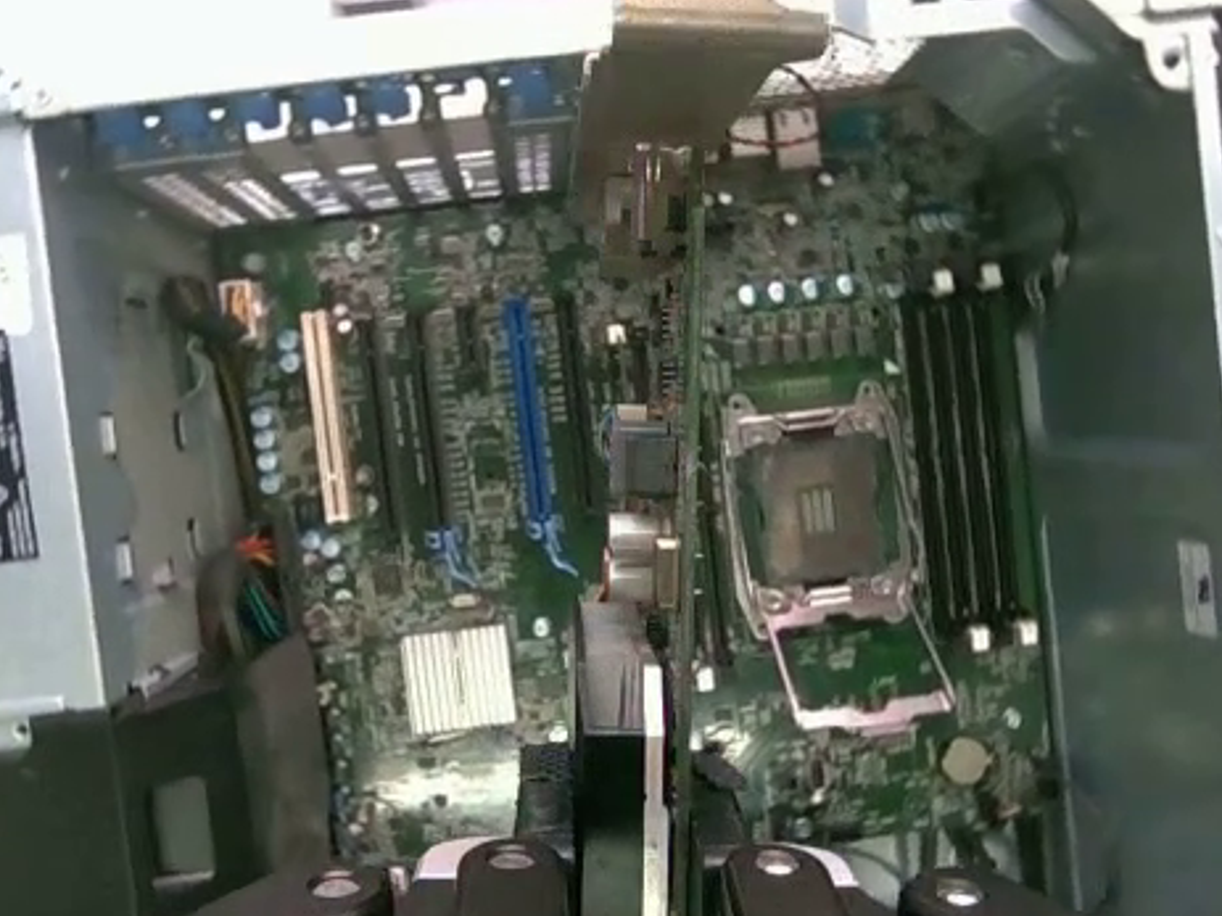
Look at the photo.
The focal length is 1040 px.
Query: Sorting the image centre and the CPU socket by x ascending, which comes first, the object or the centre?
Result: the centre
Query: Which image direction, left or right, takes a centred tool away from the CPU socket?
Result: left
